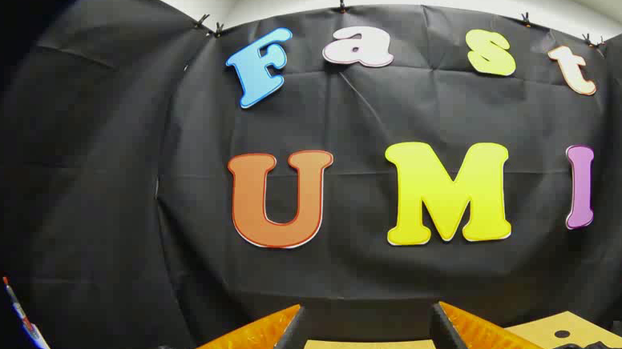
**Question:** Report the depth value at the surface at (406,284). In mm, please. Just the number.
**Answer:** 610

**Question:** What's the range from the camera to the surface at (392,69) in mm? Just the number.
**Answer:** 757

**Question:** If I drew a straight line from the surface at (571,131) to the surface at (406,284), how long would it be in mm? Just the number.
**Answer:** 873

